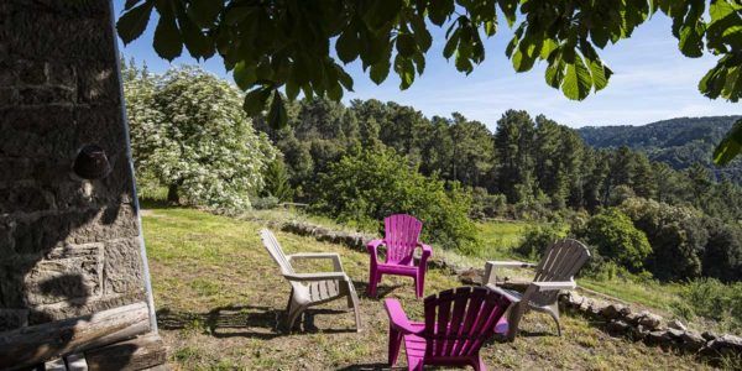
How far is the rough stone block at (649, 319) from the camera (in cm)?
406.2
